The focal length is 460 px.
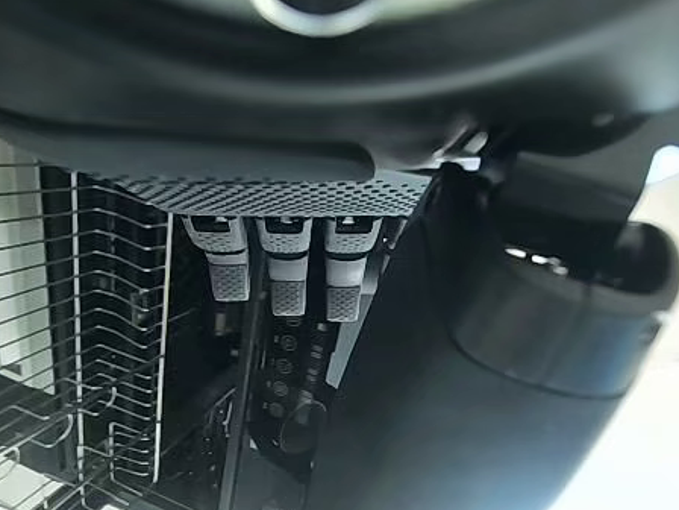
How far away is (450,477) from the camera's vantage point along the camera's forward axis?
7.5 centimetres

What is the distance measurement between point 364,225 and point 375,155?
7.4 cm

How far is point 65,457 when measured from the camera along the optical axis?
0.513 m

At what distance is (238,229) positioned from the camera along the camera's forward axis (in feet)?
0.509

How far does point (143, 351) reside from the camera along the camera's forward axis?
1.537 ft

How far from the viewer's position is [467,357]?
0.066m

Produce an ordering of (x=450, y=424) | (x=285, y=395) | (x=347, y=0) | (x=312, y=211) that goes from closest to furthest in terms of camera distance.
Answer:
(x=347, y=0)
(x=450, y=424)
(x=312, y=211)
(x=285, y=395)

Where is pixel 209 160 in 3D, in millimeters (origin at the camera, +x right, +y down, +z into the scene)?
(-18, -13, 66)

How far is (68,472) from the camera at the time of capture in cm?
51.5

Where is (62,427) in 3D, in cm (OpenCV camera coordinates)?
(-32.0, 19.9, 50.6)

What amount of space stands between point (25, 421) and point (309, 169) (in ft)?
2.007

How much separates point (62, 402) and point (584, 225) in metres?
0.588

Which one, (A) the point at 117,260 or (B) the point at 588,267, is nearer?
(B) the point at 588,267

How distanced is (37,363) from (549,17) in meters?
0.593

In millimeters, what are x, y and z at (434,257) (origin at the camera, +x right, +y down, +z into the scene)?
(14, 1, 68)

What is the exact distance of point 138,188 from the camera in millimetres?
89

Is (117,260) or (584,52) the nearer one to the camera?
(584,52)

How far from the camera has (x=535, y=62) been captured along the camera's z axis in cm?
5.3

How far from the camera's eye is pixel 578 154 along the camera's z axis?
59 millimetres

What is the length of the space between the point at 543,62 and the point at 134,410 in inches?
21.25

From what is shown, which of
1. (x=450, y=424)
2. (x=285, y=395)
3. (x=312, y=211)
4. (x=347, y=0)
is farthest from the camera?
(x=285, y=395)

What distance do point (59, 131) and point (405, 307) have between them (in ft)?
0.177

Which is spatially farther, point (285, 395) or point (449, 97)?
point (285, 395)
